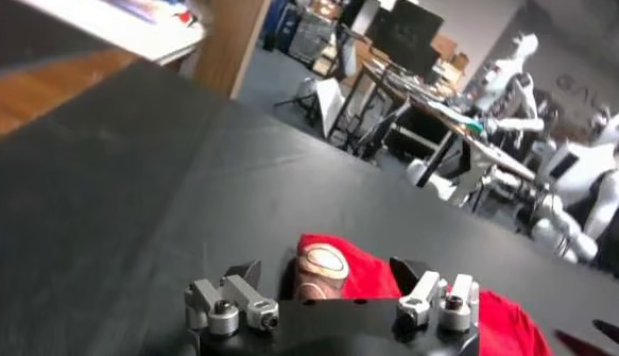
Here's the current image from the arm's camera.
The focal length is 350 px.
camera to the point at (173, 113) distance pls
~44.3 cm
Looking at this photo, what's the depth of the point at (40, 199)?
~24.2 cm
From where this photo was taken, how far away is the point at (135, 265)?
~23.4 cm
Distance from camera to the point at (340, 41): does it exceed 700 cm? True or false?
False
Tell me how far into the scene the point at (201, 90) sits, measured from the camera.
~54.7 cm
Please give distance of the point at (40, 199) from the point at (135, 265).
~8.3 cm
